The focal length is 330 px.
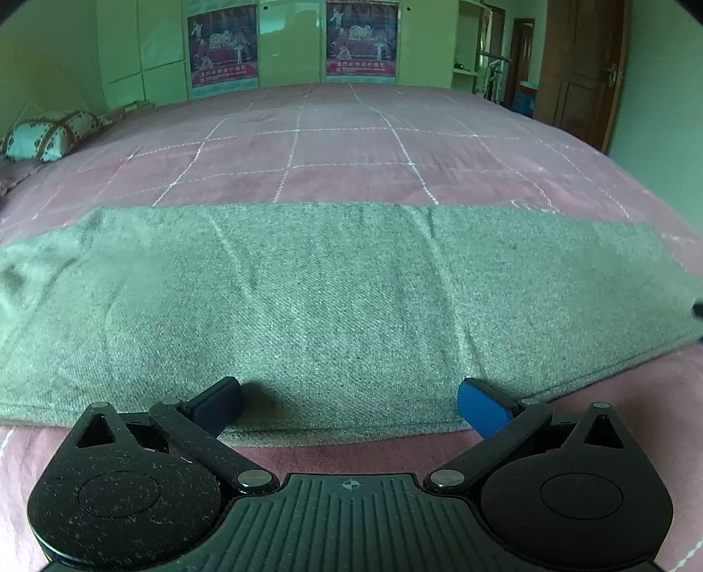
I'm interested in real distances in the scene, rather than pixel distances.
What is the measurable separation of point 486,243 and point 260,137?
376mm

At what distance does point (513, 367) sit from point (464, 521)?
0.106 metres

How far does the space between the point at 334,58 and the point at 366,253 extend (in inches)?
70.37

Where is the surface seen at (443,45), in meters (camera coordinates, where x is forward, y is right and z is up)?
(1.397, 0.521, 1.481)

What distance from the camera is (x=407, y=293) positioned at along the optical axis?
6.81 inches

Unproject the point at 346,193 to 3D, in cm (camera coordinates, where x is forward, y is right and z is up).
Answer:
(28.2, -0.4, 10.0)

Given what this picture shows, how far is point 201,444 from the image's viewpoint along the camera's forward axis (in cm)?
7.3

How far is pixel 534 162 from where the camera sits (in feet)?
1.238

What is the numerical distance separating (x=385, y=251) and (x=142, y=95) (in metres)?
2.062

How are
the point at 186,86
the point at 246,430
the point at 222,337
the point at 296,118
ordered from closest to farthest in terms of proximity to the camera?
1. the point at 246,430
2. the point at 222,337
3. the point at 296,118
4. the point at 186,86

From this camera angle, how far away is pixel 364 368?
5.54 inches

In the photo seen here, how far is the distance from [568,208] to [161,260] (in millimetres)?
371

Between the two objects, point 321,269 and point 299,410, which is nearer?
point 299,410

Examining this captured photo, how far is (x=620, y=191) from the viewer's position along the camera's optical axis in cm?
34.0

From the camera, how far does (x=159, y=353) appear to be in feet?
0.469

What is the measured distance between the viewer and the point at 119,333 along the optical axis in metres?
0.152

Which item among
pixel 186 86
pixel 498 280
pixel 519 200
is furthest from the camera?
pixel 186 86

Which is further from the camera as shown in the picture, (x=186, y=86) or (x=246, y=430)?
(x=186, y=86)

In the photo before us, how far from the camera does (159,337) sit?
0.496ft

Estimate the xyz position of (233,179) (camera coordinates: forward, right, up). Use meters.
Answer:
(0.320, -0.125, 0.136)

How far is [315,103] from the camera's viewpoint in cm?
63.4

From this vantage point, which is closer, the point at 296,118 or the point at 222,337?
the point at 222,337

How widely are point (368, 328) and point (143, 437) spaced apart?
0.108m
